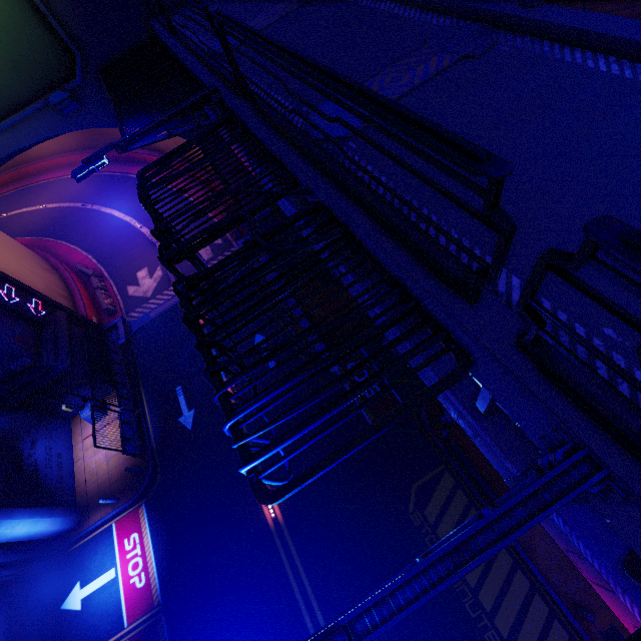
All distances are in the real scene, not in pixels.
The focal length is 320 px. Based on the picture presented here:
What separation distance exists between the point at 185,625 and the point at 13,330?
627 inches

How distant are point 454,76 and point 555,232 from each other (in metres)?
3.01

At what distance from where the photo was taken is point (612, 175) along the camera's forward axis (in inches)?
118

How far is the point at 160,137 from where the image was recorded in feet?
20.8

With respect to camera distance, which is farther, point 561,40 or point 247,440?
point 561,40

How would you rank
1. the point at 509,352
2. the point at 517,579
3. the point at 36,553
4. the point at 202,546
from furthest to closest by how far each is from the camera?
the point at 36,553, the point at 202,546, the point at 517,579, the point at 509,352

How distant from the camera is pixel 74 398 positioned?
61.9 feet

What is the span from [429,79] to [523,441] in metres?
5.15

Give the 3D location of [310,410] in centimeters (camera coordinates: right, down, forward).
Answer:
(-48, 454, 1622)

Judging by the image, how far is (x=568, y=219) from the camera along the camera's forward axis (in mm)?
2902

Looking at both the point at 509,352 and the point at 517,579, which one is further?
the point at 517,579

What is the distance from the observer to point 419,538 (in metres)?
12.6

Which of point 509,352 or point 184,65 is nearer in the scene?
point 509,352

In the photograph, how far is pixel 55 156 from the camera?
1501 inches

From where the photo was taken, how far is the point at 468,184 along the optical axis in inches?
72.6

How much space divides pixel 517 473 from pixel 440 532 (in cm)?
1061

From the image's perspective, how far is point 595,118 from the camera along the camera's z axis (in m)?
3.38

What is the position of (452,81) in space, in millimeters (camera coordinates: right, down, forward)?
(1798, -3261, 4375)

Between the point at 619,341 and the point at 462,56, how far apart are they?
4494 mm

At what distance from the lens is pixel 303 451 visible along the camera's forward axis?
15.4 metres

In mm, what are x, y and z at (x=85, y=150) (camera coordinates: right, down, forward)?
(-26748, -19334, 36500)

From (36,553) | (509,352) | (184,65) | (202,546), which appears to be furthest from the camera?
(36,553)

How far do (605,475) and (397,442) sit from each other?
1344 cm
